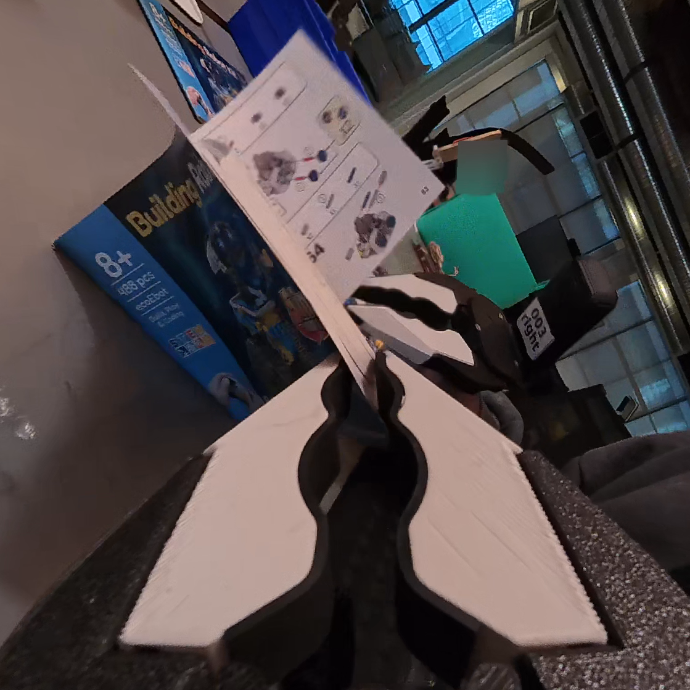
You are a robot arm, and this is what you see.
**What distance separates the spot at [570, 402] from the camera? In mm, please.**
It's about 1625 mm away.

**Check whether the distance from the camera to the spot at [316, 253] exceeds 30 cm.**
No.

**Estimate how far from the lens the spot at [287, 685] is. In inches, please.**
7.8 in.

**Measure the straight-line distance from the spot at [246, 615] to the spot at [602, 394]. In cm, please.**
~175.0 cm

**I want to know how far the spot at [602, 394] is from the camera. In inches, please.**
Looks like 62.1 in.

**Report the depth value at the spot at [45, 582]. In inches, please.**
Its depth is about 6.3 in.

